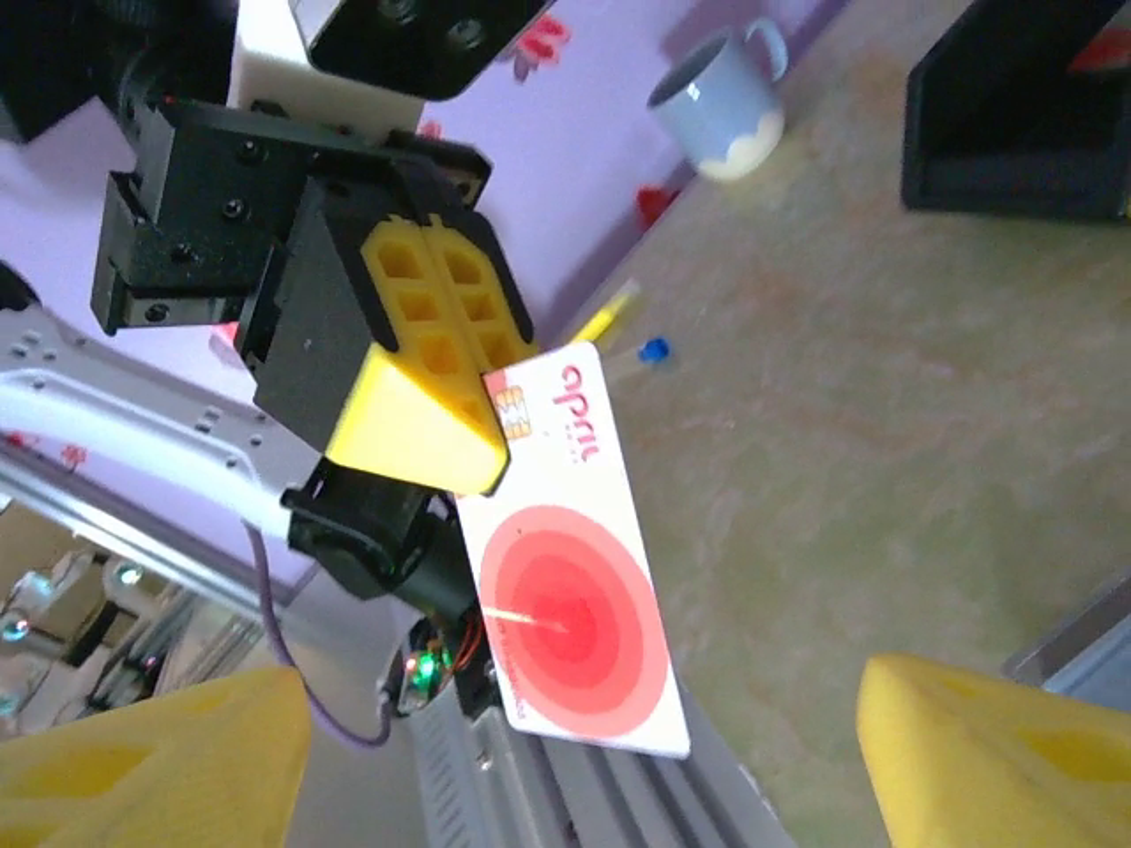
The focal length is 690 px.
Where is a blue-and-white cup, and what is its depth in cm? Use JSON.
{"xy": [716, 105], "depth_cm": 55.5}
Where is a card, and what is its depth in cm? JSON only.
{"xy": [555, 546], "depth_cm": 15.1}
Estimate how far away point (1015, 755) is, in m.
0.064
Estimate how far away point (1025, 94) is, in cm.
36.0
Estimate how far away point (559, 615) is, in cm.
15.3
